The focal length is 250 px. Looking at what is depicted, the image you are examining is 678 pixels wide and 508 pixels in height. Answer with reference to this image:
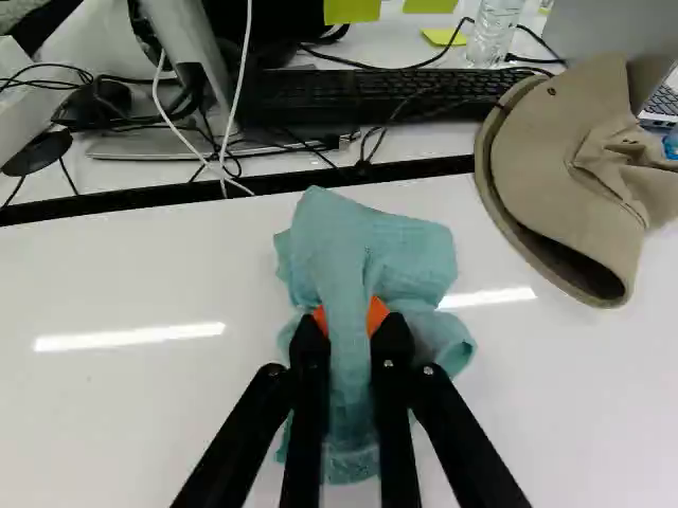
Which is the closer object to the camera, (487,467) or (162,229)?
(487,467)

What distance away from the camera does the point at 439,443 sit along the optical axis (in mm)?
106

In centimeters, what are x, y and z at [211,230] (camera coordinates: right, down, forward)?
(-13.9, -3.4, 25.6)

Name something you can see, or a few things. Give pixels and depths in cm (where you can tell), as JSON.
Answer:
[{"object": "white table", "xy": [138, 275], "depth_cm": 22.9}, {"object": "green towel", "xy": [397, 249]}]

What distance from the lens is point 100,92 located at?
319 mm

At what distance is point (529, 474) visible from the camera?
15.6 centimetres

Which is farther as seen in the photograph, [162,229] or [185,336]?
[162,229]

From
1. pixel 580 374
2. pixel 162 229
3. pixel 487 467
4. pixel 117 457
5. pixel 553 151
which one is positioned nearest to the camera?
pixel 487 467

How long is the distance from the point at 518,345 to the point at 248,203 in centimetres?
28.6

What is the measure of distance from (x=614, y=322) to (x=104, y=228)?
19.16 inches

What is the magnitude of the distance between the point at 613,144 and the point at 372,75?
0.994 ft

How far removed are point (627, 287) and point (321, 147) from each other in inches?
12.56

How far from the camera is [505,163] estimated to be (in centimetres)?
28.6

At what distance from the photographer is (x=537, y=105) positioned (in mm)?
304

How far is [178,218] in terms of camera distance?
0.26 m

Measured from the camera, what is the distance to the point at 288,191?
292 mm

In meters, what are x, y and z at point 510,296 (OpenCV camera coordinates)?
(0.141, 0.029, 0.219)

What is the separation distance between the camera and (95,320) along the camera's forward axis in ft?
0.68
